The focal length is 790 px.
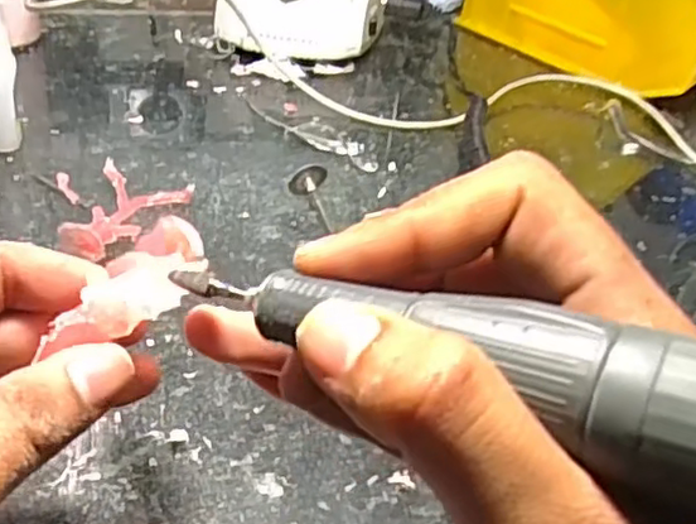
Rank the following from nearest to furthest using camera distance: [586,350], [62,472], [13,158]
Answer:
[586,350]
[62,472]
[13,158]

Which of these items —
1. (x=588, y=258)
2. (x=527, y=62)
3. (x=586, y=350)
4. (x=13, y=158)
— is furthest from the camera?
(x=527, y=62)

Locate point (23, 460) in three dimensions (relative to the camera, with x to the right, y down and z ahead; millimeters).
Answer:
(-69, 42, 160)

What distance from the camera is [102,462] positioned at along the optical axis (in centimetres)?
26.2

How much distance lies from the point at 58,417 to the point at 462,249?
96mm

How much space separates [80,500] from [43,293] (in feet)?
0.31

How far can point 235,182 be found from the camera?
16.21 inches

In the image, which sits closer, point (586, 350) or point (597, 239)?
point (586, 350)

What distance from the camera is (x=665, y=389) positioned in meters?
0.13

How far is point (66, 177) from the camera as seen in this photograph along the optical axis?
0.38m

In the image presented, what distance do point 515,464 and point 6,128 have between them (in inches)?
13.53

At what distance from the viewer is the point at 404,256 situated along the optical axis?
16.5 cm

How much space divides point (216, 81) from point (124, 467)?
0.29 metres

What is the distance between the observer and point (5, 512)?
240 mm

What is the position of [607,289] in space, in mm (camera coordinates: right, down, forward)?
(49, 6, 158)

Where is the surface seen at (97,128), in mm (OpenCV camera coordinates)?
(-138, -74, 429)

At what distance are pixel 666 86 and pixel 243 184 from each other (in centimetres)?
28.7

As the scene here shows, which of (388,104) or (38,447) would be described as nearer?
(38,447)

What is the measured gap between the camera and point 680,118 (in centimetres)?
55.0

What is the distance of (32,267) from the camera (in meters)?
0.19

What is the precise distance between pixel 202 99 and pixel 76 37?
108 millimetres

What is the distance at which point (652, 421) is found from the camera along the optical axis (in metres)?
0.13

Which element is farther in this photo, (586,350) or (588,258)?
(588,258)
